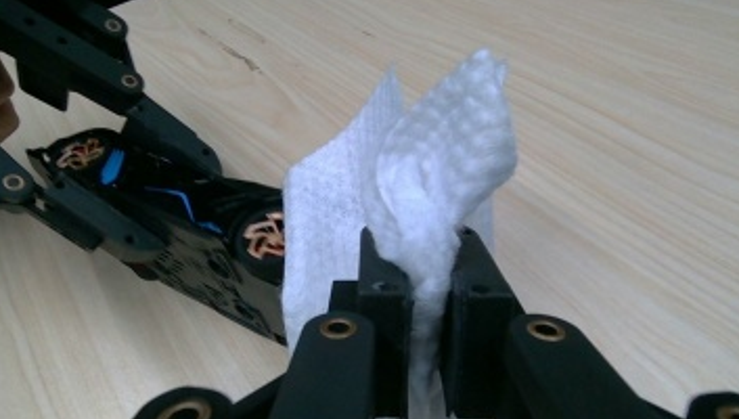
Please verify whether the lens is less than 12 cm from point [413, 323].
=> Yes
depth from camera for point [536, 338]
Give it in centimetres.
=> It's roughly 6.6 cm from the lens.
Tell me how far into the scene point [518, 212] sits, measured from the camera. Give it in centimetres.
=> It's about 20.8 cm away.
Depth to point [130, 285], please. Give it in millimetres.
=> It's 203 mm away.
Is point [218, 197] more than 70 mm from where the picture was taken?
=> Yes
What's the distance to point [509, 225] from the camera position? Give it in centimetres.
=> Depth: 20.4 cm.
